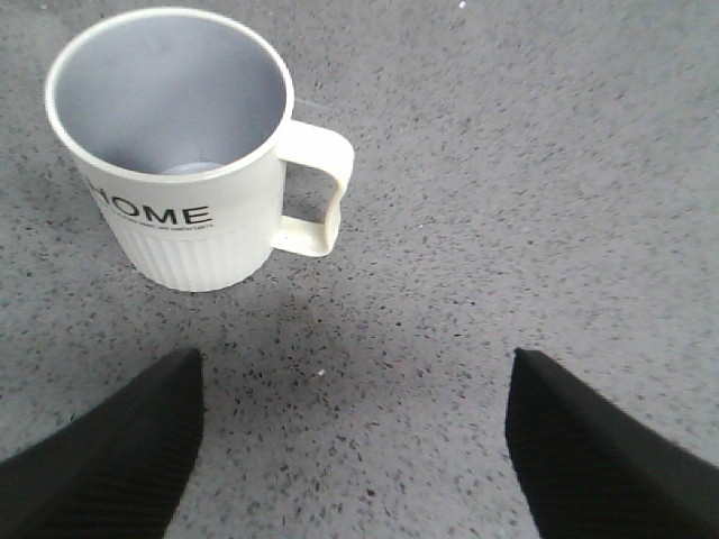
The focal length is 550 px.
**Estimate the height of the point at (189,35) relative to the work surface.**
Its height is 9 centimeters.

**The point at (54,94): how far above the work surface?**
Its height is 10 centimeters.

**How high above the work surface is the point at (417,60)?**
It's 0 centimeters up.

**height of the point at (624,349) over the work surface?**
It's 0 centimeters up.

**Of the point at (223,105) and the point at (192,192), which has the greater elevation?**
It's the point at (192,192).

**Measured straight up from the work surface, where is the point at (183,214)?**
It's 8 centimeters up.

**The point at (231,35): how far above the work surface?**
Its height is 9 centimeters.

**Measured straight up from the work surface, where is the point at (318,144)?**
It's 8 centimeters up.

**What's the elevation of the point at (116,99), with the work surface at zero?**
Its height is 7 centimeters.

